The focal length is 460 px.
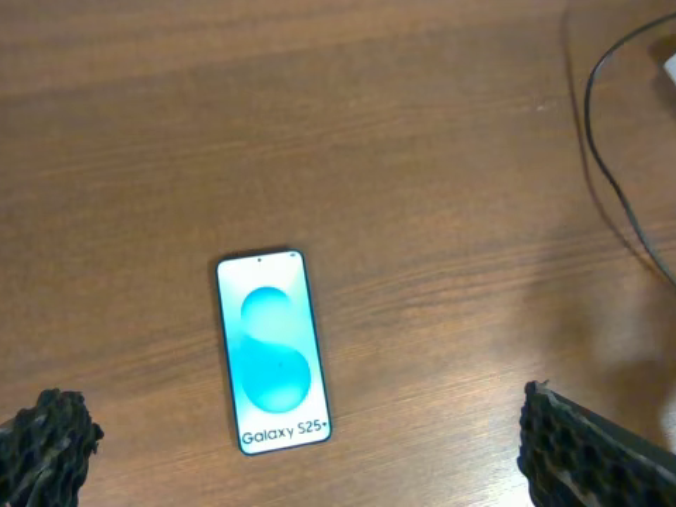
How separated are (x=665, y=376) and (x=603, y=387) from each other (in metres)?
0.064

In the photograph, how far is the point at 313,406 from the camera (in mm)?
367

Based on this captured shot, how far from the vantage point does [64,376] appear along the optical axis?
346mm

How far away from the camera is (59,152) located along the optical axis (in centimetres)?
37.8

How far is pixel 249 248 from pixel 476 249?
20.5 cm

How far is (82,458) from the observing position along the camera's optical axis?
90 millimetres

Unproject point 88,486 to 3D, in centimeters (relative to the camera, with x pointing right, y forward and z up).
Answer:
(-19.1, 33.4, -17.8)

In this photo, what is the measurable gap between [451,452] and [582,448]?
34.2 cm

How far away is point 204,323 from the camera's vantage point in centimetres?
37.3

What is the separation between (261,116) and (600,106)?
13.61 inches

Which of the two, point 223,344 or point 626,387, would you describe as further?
point 626,387

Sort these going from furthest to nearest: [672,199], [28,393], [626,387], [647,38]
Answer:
[647,38], [672,199], [626,387], [28,393]

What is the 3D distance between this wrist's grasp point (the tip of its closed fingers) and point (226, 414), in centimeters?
29.6

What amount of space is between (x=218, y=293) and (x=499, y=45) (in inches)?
14.69

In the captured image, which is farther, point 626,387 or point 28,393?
point 626,387

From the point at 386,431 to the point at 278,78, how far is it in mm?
330

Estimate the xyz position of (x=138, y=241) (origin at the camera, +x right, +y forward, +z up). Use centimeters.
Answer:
(-16.8, 37.6, 1.0)

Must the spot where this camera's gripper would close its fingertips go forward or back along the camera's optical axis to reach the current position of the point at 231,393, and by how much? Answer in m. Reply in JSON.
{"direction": "forward", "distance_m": 0.266}

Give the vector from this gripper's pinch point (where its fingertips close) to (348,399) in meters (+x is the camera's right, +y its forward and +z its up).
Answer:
(0.015, 0.287, -0.087)

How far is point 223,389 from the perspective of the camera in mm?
365

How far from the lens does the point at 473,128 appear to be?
452 mm

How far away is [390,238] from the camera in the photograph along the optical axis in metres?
0.415

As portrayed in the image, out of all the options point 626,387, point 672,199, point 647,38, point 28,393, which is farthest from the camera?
point 647,38

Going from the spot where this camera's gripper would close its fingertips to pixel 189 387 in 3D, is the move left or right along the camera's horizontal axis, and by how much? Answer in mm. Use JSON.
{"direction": "left", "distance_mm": 113}

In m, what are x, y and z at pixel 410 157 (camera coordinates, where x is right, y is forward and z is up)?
(0.067, 0.434, 0.090)

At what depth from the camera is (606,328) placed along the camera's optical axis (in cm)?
43.4

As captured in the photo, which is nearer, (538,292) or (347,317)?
(347,317)
